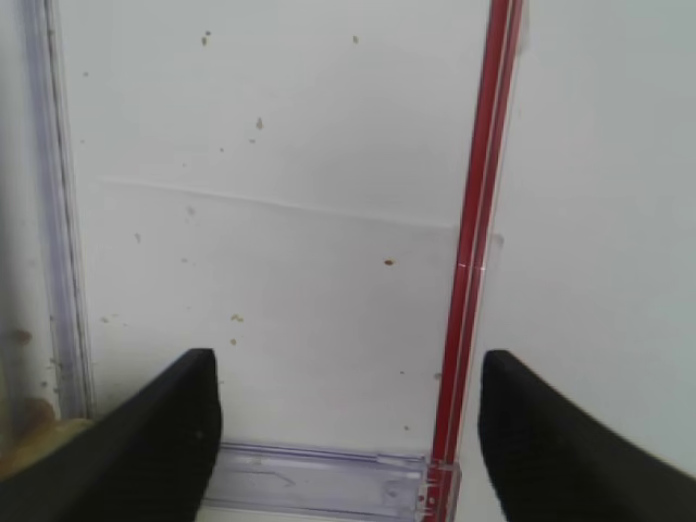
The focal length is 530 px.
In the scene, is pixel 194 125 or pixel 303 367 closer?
pixel 194 125

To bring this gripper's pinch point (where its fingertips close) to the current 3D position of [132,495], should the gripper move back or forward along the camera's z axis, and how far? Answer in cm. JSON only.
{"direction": "back", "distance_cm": 4.3}

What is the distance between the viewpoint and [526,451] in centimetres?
9.2

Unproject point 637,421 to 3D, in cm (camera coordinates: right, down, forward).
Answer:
(12.1, 7.4, 22.6)

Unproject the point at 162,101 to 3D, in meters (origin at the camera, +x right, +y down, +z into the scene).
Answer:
(-0.069, -0.053, 0.196)

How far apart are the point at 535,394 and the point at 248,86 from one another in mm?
147

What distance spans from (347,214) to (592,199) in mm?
91

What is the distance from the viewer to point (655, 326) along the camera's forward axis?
0.696 ft

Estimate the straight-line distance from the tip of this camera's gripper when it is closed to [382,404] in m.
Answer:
0.117

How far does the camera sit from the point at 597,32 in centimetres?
18.1

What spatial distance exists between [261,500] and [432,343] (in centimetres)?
11.3

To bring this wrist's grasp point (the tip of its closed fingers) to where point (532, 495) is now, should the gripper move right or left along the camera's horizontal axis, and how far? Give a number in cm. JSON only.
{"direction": "right", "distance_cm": 3.1}

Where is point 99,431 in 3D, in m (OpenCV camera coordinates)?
(-0.039, 0.029, 0.083)

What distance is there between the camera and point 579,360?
0.218m

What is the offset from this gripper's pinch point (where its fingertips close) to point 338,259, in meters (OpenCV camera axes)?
(-0.005, -0.027, 0.092)

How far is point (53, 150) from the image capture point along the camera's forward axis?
0.204 metres

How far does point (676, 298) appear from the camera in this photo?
20.8cm

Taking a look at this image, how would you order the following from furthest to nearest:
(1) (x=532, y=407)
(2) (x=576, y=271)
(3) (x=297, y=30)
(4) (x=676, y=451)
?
1. (4) (x=676, y=451)
2. (2) (x=576, y=271)
3. (3) (x=297, y=30)
4. (1) (x=532, y=407)

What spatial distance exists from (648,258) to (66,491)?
8.03 inches

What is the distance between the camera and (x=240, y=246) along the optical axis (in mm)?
212

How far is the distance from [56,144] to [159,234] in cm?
5.0

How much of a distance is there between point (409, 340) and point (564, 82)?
0.114 m

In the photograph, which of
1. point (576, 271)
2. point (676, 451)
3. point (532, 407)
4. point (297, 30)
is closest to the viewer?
point (532, 407)

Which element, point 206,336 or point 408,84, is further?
point 206,336

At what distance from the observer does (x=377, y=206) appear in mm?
204

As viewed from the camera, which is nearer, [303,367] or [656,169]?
[656,169]

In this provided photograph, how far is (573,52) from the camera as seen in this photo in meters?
0.183
